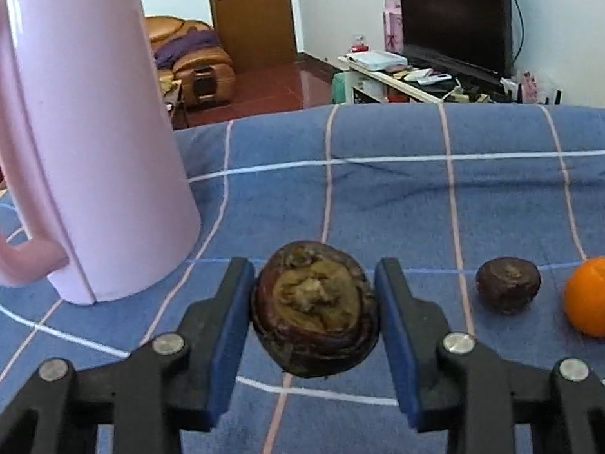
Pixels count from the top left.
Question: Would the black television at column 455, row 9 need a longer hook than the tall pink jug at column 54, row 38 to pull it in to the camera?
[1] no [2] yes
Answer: 2

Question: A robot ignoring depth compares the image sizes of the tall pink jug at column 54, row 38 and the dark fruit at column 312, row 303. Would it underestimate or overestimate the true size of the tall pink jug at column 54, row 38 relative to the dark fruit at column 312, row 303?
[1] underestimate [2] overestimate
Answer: 1

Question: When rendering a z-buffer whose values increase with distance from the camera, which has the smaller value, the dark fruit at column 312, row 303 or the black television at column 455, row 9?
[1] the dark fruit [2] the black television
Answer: 1

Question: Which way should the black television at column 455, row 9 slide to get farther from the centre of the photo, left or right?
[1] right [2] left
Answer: 1

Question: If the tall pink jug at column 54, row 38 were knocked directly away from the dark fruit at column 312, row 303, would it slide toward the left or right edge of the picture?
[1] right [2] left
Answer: 2

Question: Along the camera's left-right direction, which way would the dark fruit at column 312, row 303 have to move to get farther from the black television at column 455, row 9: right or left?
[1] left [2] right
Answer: 1

